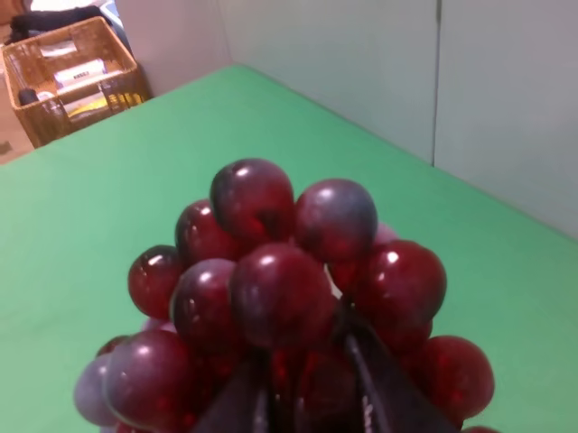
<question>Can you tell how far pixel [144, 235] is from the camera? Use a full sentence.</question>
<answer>The depth of pixel [144, 235] is 56.2cm.</answer>
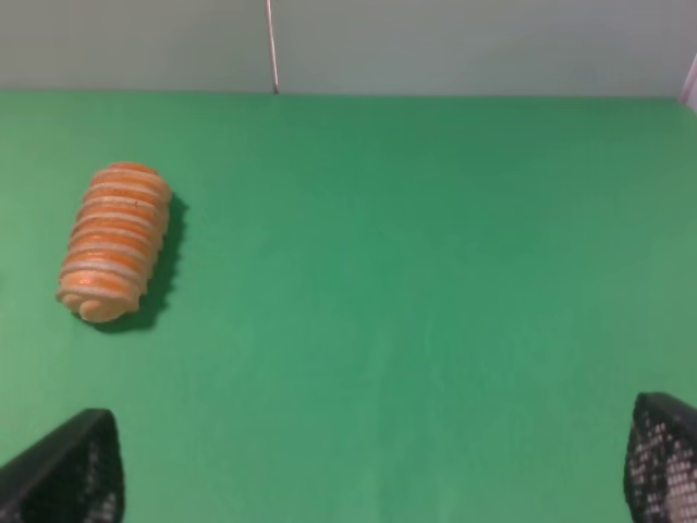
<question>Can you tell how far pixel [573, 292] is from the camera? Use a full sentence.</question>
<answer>The depth of pixel [573, 292] is 48.5cm.</answer>
